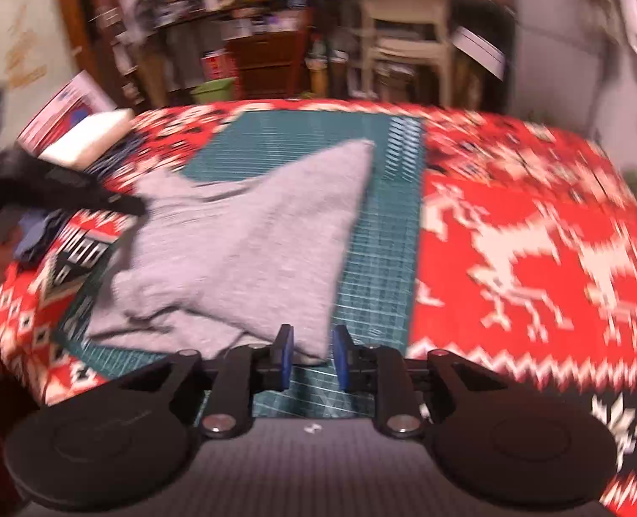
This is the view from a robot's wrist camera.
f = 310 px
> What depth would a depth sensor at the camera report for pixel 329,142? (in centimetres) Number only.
38.0
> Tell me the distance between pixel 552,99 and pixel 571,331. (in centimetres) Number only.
156.9
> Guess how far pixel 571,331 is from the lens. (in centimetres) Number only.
17.4
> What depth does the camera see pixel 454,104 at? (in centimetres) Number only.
140.5
